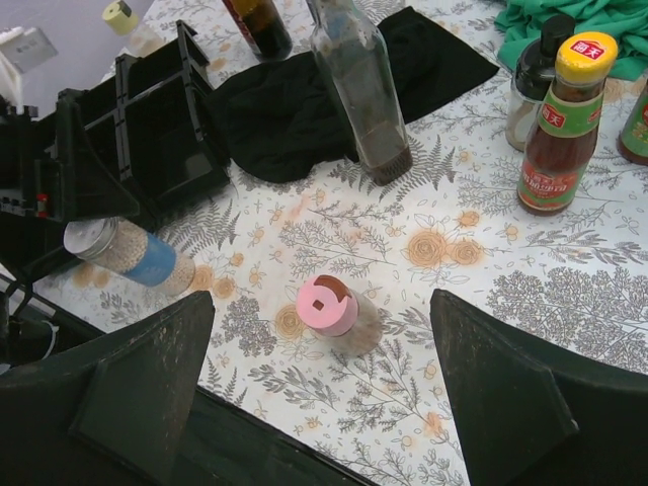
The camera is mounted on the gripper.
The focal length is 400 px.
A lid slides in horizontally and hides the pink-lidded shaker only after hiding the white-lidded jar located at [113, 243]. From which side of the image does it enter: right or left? Left.
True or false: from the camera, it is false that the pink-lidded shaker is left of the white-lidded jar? True.
